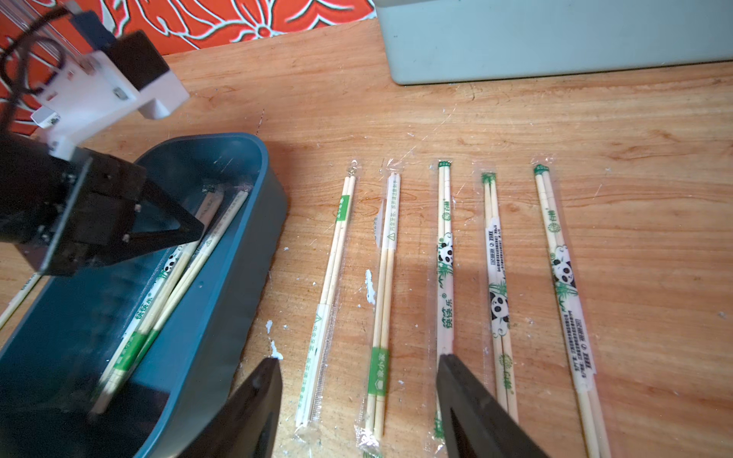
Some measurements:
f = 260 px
[INFO] sideways alignment to the blue storage box located at [62, 344]: 9.7 inches to the left
[INFO] the blue storage box located at [62, 344] depth value: 8.3 inches
